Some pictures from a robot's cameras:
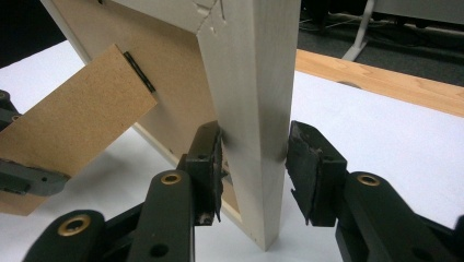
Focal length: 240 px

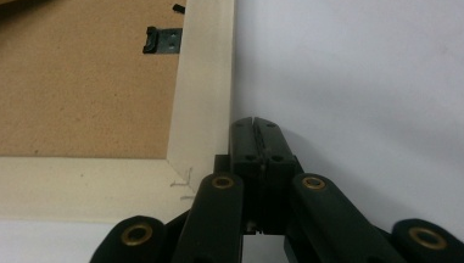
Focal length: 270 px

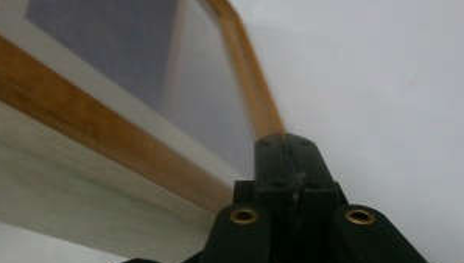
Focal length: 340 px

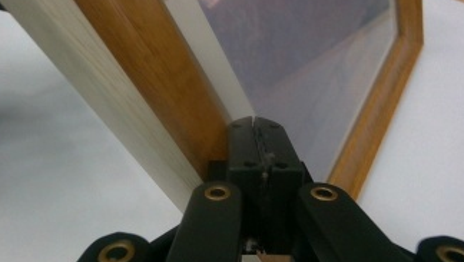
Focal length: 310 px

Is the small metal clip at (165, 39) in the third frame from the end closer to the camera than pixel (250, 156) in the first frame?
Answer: No
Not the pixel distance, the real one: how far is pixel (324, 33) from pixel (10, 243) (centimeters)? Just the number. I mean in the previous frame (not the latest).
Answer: 27.7
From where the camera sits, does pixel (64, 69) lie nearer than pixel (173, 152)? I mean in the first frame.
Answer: No
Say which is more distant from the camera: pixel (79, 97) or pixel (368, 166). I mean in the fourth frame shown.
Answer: pixel (79, 97)
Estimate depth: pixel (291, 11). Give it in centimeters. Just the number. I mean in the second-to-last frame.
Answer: 32.0
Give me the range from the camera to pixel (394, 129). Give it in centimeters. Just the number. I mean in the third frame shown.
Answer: 21.2
